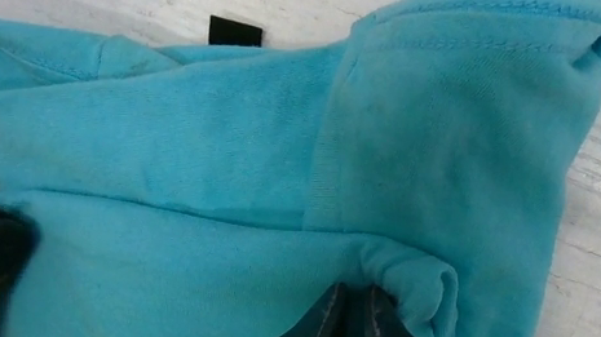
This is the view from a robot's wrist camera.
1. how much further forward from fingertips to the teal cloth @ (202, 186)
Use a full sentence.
Looking down the gripper's axis, the fingertips are behind the teal cloth @ (202, 186) by 3.0 centimeters.
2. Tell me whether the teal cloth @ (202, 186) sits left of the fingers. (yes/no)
Yes.
